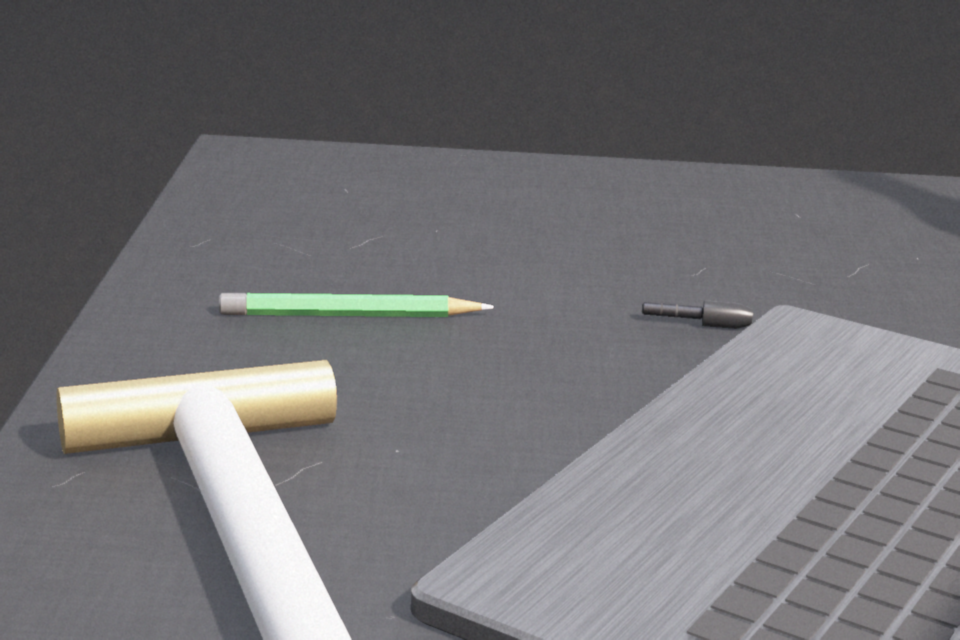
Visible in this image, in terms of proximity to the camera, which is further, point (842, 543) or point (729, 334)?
point (729, 334)

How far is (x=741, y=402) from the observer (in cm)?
71.4

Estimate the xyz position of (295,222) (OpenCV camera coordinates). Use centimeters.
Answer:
(-10.3, -5.5, 93.2)

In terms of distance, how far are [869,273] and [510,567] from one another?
0.394 metres

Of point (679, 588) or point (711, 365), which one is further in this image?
point (711, 365)

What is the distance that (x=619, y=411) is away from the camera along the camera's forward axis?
72.7 centimetres

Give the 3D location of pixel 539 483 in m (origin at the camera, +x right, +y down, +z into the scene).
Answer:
(0.024, 0.065, 0.663)

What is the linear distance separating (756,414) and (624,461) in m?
0.077

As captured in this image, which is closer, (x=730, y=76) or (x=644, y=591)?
(x=644, y=591)

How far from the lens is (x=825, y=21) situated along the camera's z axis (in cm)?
462.4

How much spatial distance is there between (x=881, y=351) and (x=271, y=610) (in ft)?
1.171

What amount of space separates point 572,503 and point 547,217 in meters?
0.359

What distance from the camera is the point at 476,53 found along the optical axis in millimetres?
4092

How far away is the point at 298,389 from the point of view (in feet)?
2.244

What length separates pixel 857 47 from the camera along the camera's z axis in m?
4.348

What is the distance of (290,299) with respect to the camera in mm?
804

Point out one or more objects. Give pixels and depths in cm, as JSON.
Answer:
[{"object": "plug", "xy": [707, 313], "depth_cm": 81.3}, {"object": "pencil", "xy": [344, 305], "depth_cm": 80.6}]

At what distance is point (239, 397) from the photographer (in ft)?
2.216
